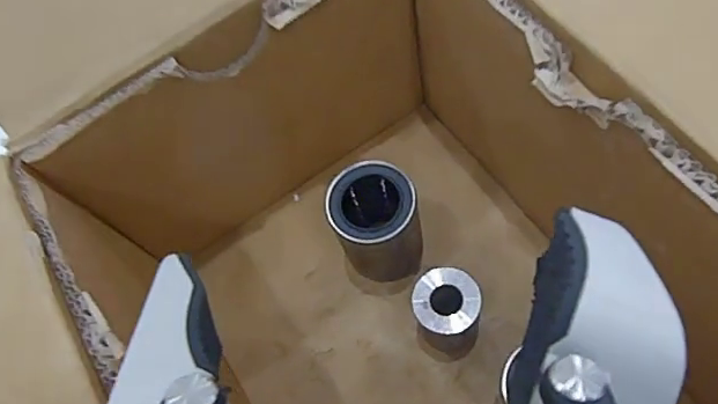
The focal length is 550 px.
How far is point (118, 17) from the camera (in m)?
0.254
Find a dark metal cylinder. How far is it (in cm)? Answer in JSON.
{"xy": [370, 200], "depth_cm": 33.0}
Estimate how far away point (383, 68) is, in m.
0.353
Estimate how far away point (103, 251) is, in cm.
27.8
